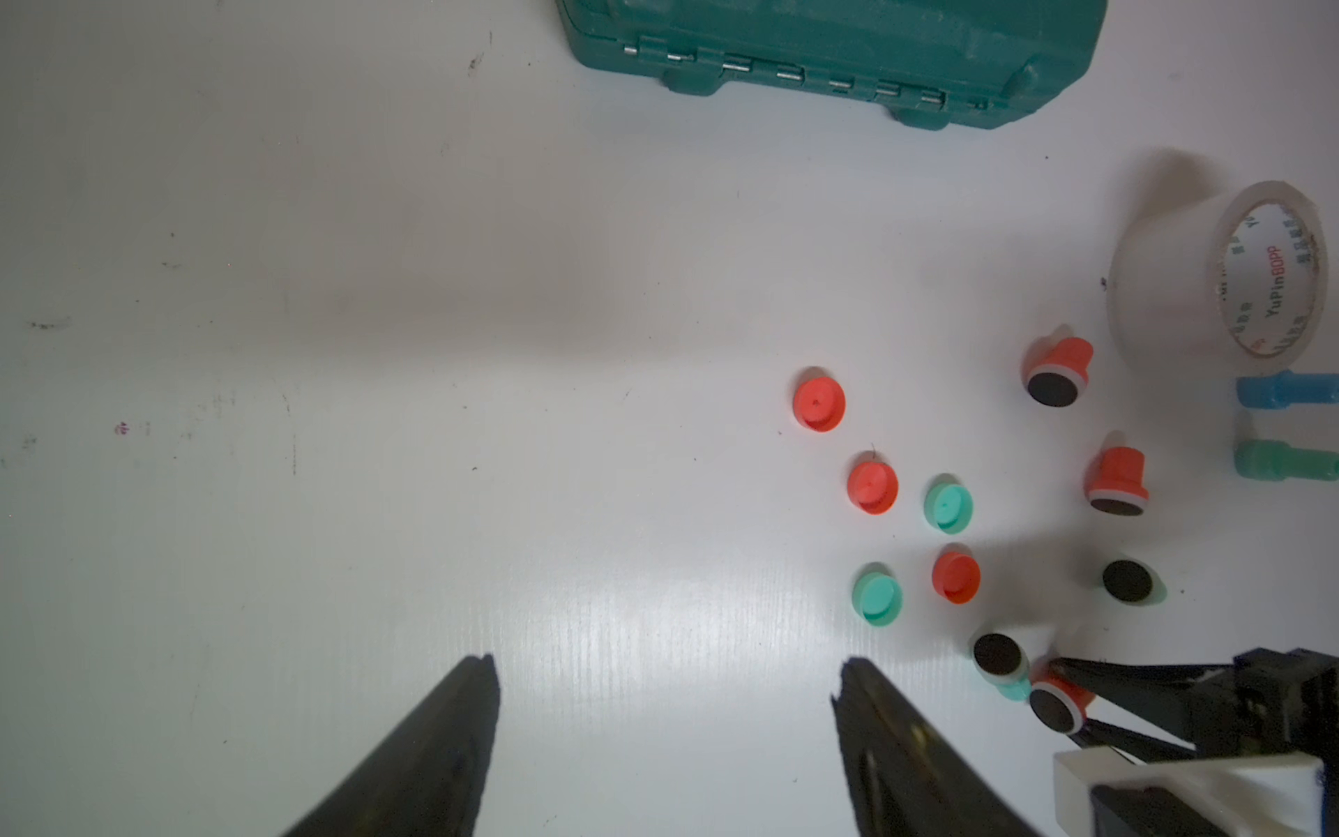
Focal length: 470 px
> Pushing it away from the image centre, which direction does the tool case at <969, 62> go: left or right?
Right.
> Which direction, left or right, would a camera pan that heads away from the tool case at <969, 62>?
Left.
